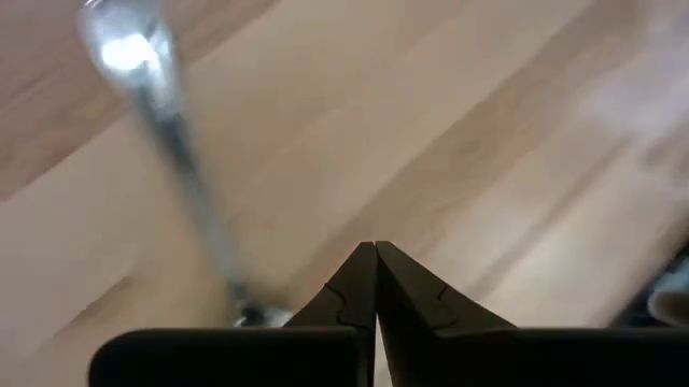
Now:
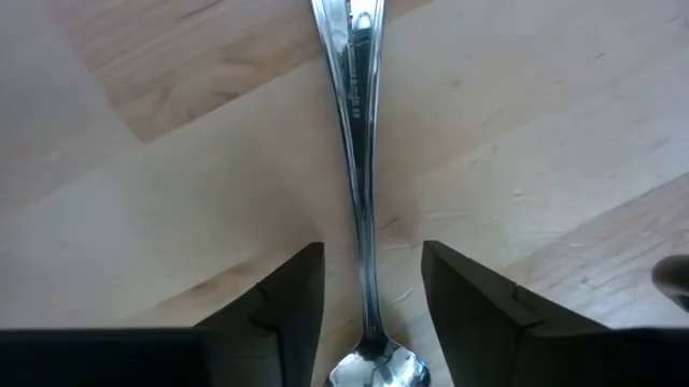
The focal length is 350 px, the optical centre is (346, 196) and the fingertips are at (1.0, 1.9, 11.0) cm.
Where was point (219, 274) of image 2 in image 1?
[104, 295]
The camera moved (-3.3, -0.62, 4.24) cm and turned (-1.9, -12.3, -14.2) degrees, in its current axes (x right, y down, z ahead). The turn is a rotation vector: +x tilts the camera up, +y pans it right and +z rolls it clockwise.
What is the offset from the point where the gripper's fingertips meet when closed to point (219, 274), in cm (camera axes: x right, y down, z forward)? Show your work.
Match in image 1: (104, 295)
Lens distortion: too large to triangulate
Depth by eye ≈ 11.0 cm
Right of the camera = (x - centre x) * depth / focal length = (219 - 346) * 11.0 / 350 = -4.0 cm
Down from the camera = (y - centre y) * depth / focal length = (274 - 196) * 11.0 / 350 = 2.5 cm
Offset = (right, down, depth) - fingertips = (-4.0, 2.5, 11.0) - (1.0, 1.9, 11.0) = (-5.0, 0.6, 0.0) cm
Would closing now pinch that exact spot? no
